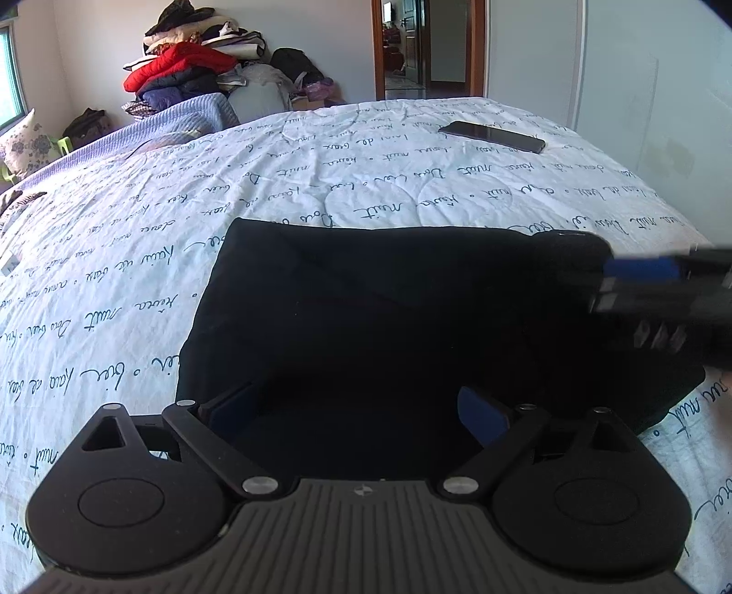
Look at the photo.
Distance of the open doorway at (426, 46) from the lens, in cm?
Answer:
roughly 303.0cm
Distance of the blue blanket at (183, 119) from the lens, in cm?
Answer:
roughly 90.5cm
Distance of the dark phone at (492, 136) from the lens, in cm?
Answer:
roughly 44.0cm
Distance of the white bedspread at (320, 183) from the lens, in cm?
Answer:
roughly 35.1cm
Distance of the surface at (450, 289) from the lens, in cm?
Answer:
roughly 21.1cm
Distance of the surface at (230, 262) from the lens, in cm?
Answer:
roughly 24.1cm
Depth estimate for the surface at (286, 527), please. Use cm.
Answer:
roughly 4.9cm
What is the distance between the camera and the surface at (285, 182), in cm?
Answer:
roughly 36.2cm
